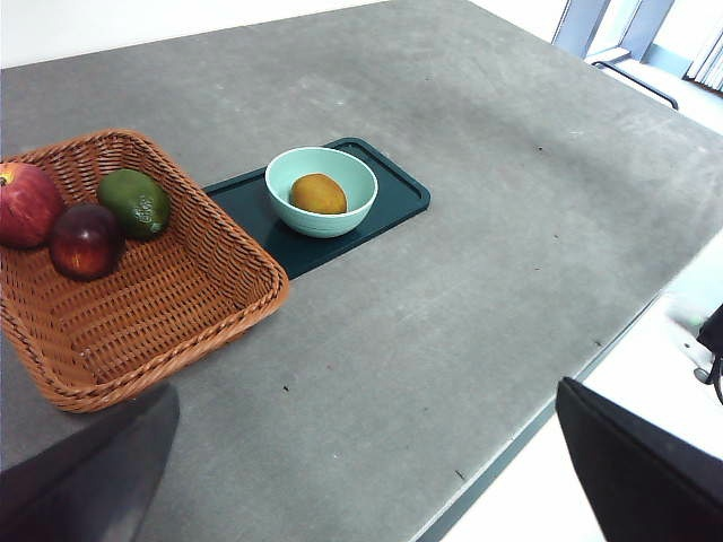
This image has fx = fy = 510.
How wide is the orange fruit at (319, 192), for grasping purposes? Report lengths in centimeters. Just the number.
6
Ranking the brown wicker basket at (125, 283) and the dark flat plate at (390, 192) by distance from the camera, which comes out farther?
dark flat plate
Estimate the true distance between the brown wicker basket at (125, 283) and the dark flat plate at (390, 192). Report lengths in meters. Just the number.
0.32
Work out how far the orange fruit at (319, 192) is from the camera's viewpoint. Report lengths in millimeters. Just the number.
545
